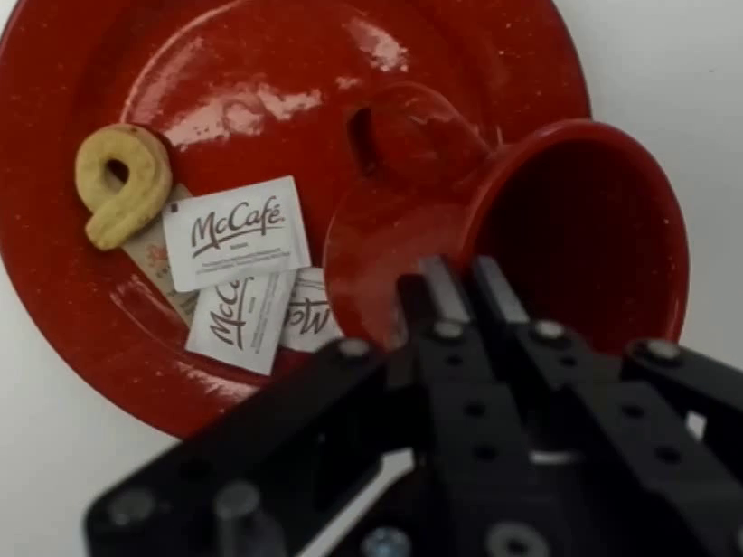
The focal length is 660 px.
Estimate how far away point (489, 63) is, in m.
0.270
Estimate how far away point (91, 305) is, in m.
0.315
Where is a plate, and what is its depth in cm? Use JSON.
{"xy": [261, 23], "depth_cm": 28.6}
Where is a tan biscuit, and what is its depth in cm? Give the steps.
Pixel: (145, 182)
Edge pixels: (112, 125), (135, 235)
Size in the image = √((135 - 112)² + (235 - 125)²) = 112 px
Actual size ≈ 4.9 cm
Depth = focal length × actual size / size in the image = 660 × 4.9 / 112 = 28.9 cm
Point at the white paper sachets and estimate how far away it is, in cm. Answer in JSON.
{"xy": [239, 232], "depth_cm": 30.0}
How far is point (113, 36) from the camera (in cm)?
28.4
